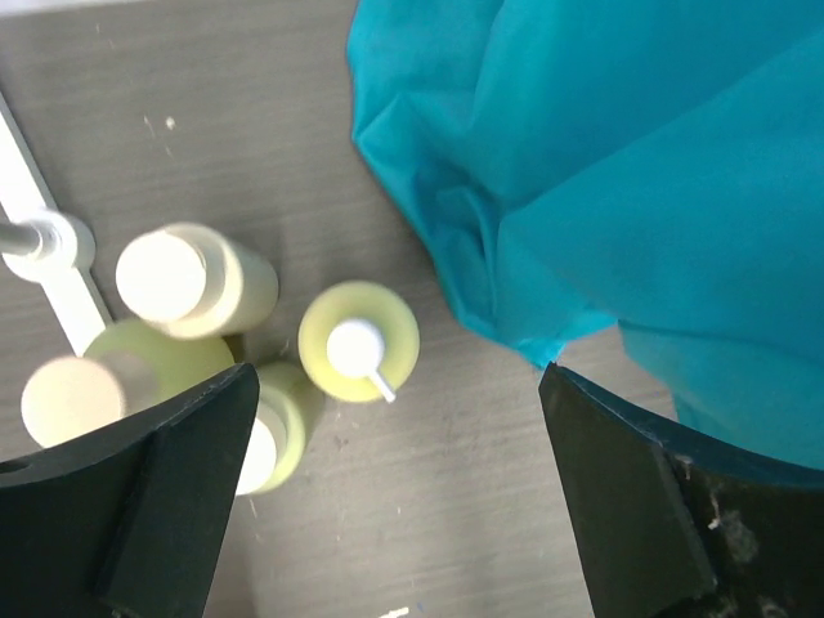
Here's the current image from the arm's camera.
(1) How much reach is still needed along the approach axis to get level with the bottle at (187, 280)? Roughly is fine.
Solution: 0.10 metres
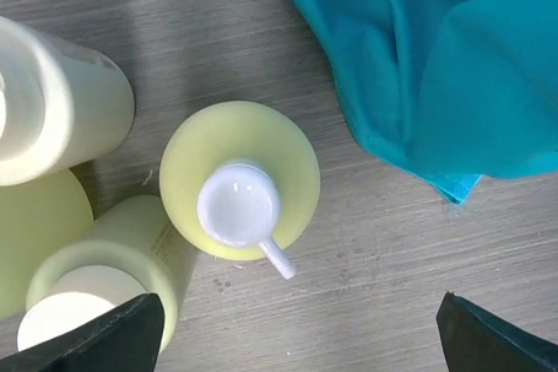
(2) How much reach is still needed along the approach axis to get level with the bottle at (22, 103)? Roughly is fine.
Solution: 0.07 metres
